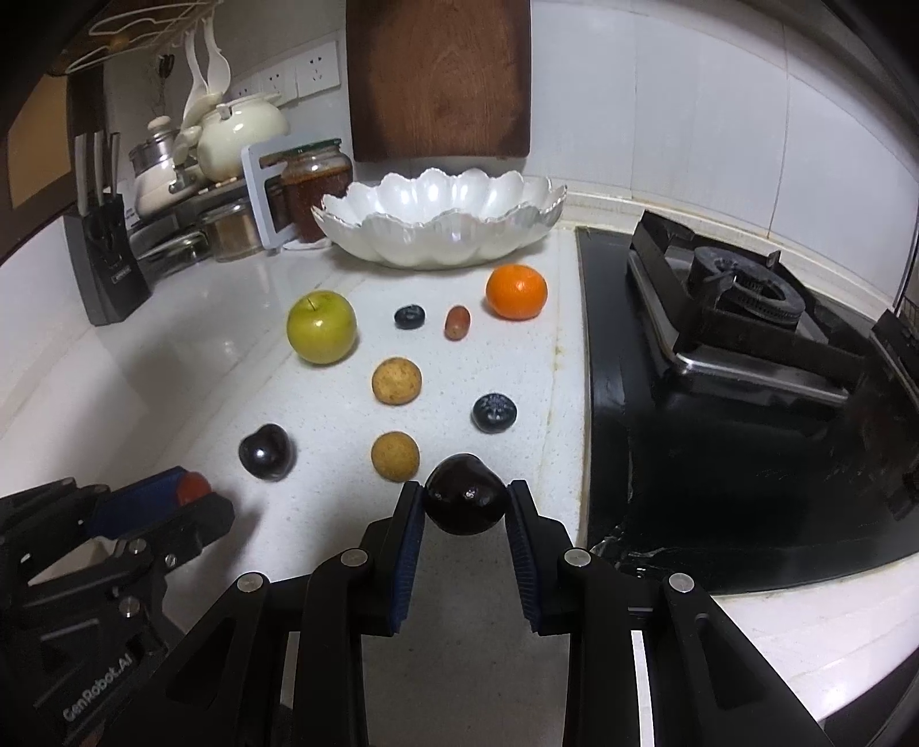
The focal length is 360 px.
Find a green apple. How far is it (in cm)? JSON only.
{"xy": [320, 320], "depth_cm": 20.4}
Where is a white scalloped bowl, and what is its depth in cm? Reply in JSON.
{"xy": [432, 221], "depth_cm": 25.5}
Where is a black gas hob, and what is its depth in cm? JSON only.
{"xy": [722, 512], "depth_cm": 12.9}
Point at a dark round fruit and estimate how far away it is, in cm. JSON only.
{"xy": [464, 499], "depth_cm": 11.0}
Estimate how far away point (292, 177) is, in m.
0.358
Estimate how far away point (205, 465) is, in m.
0.169
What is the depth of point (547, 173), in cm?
43.6
